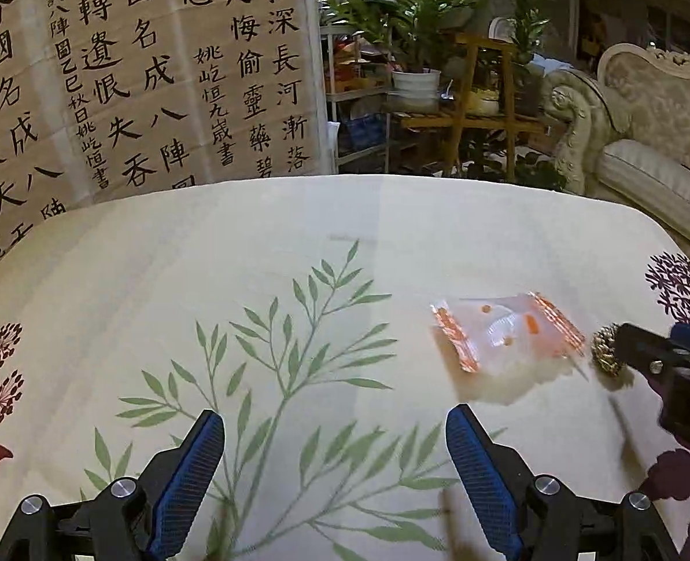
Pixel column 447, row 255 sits 22.3 cm from the camera.
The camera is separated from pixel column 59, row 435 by 12.6 cm.
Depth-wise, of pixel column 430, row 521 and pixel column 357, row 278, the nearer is pixel column 430, row 521.
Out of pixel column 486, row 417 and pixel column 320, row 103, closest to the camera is pixel column 486, row 417.
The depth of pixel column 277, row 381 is 15.5 cm.
